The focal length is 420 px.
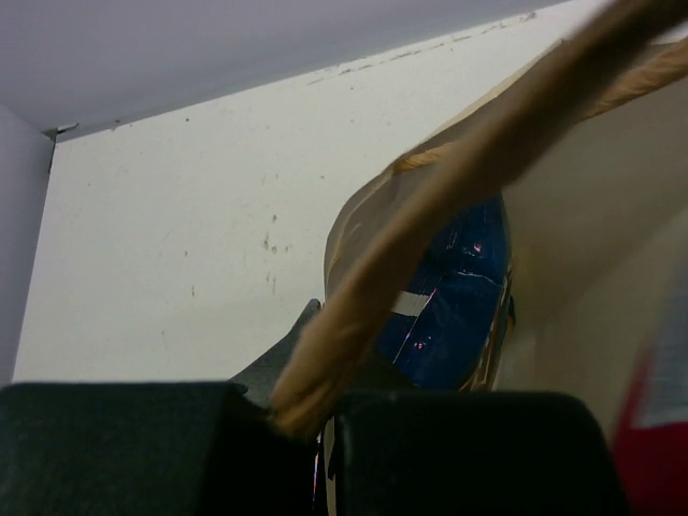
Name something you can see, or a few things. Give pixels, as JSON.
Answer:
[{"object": "blue-and-white bag", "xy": [456, 296]}]

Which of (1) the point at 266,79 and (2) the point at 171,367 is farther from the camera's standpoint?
(1) the point at 266,79

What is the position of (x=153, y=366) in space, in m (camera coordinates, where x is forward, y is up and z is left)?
(0.420, -0.106, 0.200)

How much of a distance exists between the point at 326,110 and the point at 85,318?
1.199 feet

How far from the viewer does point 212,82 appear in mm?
577

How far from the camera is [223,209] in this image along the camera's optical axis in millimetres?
482

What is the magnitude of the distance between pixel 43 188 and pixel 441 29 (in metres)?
0.59

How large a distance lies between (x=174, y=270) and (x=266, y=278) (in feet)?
0.36

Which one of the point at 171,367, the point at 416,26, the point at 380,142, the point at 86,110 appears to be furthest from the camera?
the point at 86,110

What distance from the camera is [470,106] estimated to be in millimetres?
460

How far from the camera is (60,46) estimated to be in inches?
20.02

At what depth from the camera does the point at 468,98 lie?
475 millimetres

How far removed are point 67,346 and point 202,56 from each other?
393mm

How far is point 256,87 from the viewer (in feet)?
1.80

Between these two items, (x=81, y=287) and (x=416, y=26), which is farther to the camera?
(x=416, y=26)

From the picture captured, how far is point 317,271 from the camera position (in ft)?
1.40

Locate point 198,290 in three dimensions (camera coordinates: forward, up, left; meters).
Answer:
(0.445, -0.031, 0.162)

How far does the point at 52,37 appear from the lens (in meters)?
0.50
